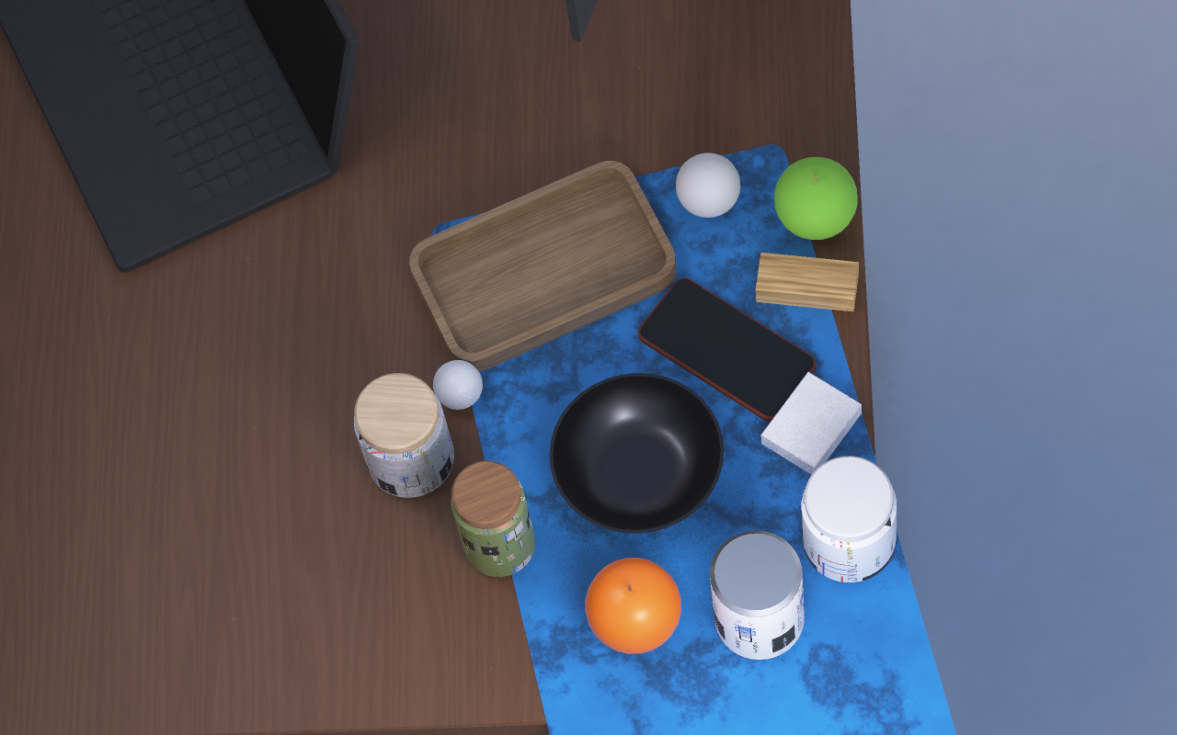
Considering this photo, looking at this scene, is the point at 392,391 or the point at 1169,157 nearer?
the point at 392,391

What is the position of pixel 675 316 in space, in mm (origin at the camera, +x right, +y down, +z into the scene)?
(75, -44, 2816)

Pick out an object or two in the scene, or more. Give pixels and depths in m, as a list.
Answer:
- box (811, 424): 2.750 m
- block (806, 282): 2.804 m

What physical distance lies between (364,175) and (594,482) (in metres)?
0.370

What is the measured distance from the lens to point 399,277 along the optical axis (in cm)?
286.4

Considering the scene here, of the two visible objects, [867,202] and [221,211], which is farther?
[867,202]

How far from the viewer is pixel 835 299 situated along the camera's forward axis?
2.797 meters

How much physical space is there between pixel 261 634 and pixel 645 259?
1.540 ft

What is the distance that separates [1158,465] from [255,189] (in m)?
1.141

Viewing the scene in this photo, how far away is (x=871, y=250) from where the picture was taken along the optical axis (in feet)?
12.013

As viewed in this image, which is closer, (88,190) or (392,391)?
(392,391)

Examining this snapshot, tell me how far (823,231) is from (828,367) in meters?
0.119

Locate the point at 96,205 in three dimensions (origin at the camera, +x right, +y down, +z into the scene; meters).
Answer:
(-0.440, -0.145, 2.904)

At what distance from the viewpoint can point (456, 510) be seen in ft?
8.649

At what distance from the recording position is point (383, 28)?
2.972 metres

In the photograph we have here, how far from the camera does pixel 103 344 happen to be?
9.378ft

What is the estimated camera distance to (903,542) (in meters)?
3.511

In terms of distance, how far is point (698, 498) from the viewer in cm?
272.3
